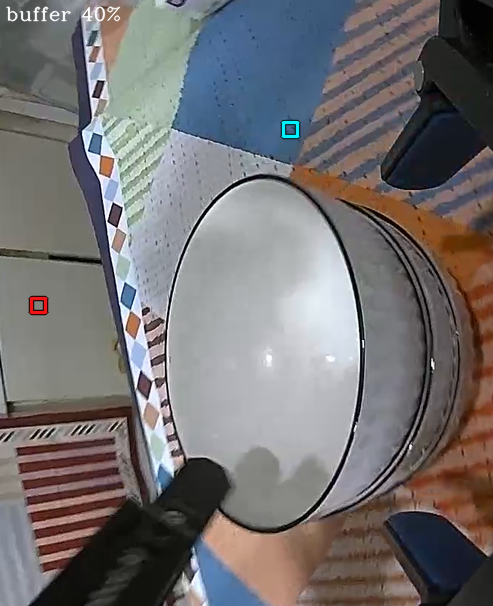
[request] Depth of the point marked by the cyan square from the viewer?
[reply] 304 millimetres
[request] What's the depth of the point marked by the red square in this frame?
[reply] 1124 millimetres
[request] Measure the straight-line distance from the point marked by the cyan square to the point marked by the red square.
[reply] 949 millimetres
